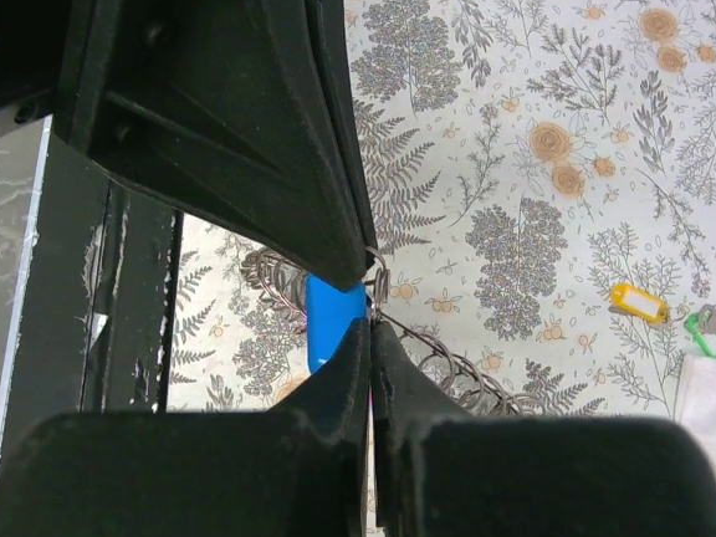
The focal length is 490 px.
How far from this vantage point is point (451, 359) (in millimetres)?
399

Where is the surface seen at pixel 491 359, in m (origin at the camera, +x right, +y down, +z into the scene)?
(0.112, 0.076, 0.403)

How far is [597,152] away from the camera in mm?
447

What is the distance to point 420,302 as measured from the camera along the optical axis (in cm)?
41.5

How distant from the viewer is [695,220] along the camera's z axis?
1.410 feet

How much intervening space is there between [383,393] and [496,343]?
338mm

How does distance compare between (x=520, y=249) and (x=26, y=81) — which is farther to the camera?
(x=520, y=249)

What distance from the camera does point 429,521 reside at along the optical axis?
0.031 m

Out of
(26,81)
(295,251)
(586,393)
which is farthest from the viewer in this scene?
(586,393)

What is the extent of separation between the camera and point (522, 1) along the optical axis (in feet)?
1.602

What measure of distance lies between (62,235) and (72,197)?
1.42 inches

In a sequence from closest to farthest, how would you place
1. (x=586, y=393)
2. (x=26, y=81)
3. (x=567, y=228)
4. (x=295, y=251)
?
(x=26, y=81), (x=295, y=251), (x=586, y=393), (x=567, y=228)

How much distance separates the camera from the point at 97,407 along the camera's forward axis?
397 millimetres

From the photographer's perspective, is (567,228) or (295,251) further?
(567,228)

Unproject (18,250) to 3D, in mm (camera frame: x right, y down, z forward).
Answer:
(-294, -16, 427)

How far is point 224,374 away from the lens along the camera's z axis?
1.320ft

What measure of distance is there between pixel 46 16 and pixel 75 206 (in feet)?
1.241

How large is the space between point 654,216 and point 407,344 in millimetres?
256

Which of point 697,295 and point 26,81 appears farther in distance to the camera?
point 697,295

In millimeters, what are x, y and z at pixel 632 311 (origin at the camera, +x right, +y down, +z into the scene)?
(235, 37, 407)

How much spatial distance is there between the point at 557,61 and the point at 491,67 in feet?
0.218

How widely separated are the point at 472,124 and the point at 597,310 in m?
0.202

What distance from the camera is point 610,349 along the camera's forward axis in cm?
40.3
